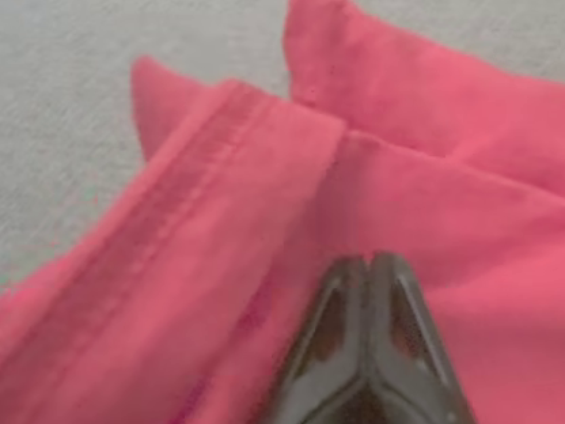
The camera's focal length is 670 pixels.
Q1. Give me the depth of the point at (425, 4).
A1. 0.213 m

Q2. How far back from the lens is the point at (408, 243)?
A2. 0.100 m

Q3. Not the pixel distance, the real one: how far is the point at (385, 82) from the point at (425, 4)?
A3. 0.107 m

Q4. Judging by depth only, is the point at (385, 82) nearer to the viewer than the point at (76, 87)?
A4. yep

Q5. depth check: the point at (360, 89) vs the point at (372, 296), which is farther
A5. the point at (360, 89)

Q6. i need the depth for the point at (364, 161)
A6. 0.106 m

Q7. Give me the direct distance from the point at (364, 161) to the point at (372, 296).
A7. 0.025 m

